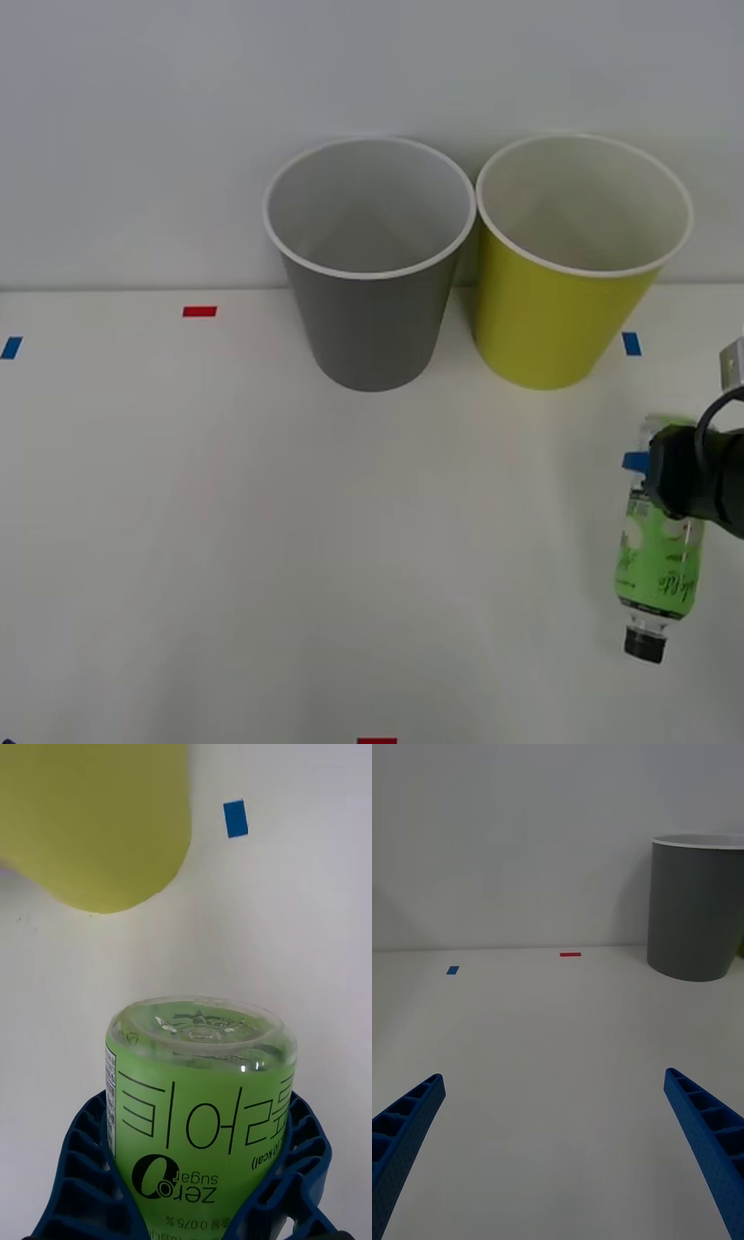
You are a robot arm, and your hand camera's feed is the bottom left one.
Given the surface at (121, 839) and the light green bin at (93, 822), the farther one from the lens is the surface at (121, 839).
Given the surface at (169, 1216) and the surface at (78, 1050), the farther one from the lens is the surface at (78, 1050).
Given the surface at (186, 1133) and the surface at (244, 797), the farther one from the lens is the surface at (244, 797).
